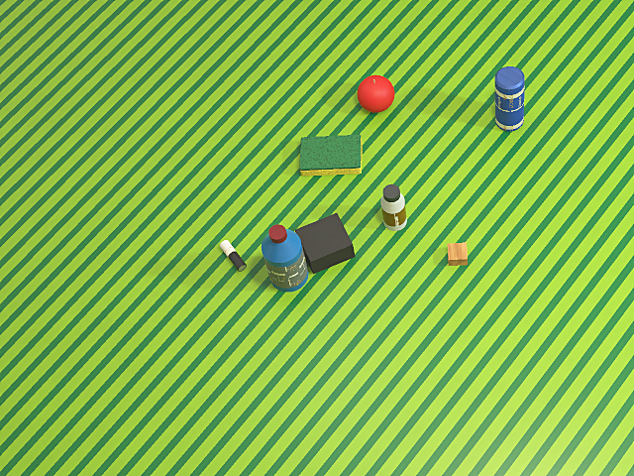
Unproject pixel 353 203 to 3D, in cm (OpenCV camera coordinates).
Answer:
(6.6, -6.3, 244.7)

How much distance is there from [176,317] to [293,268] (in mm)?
234

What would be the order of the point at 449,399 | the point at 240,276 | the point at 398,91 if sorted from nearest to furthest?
the point at 449,399 → the point at 240,276 → the point at 398,91

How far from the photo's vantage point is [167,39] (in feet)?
8.902

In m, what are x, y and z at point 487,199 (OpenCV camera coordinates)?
(0.309, -0.069, 2.416)

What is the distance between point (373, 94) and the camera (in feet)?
8.199

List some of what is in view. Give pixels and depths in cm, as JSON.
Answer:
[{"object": "block", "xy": [457, 254], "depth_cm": 234.0}, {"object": "can", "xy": [509, 98], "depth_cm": 240.1}]

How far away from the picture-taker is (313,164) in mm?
2474

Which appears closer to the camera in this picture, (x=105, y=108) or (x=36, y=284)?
(x=36, y=284)

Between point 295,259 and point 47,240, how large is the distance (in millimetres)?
508

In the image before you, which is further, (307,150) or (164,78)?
(164,78)

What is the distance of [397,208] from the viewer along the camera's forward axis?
234.7 centimetres

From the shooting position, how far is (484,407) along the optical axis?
2.203 metres

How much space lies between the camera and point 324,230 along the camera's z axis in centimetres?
237.1

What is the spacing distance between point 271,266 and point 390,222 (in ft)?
0.782

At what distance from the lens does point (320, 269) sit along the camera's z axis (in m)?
2.372

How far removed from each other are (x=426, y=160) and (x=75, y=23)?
0.818m

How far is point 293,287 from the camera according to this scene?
2.351m
